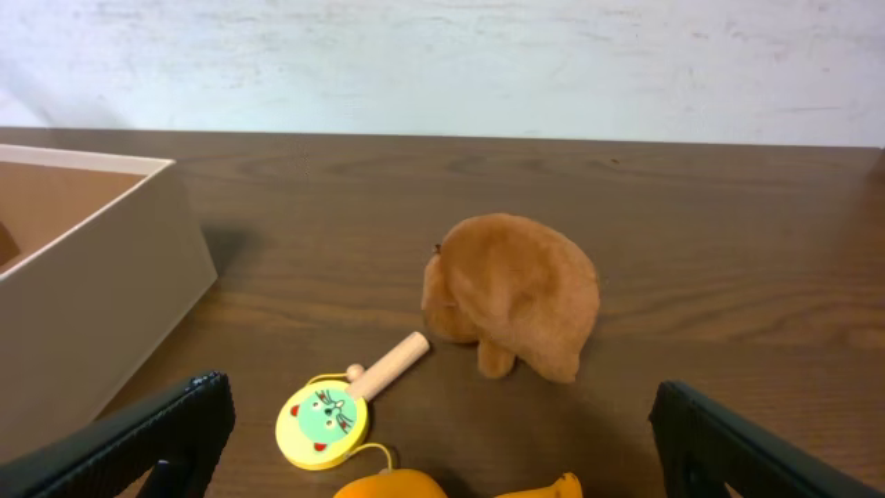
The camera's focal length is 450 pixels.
Prompt: State the position of the plush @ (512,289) relative to the fingertips of the gripper as x, y, z values in cm, with the camera axes being x right, y down, z forward.
Response: (4.1, -1.2, 15.1)

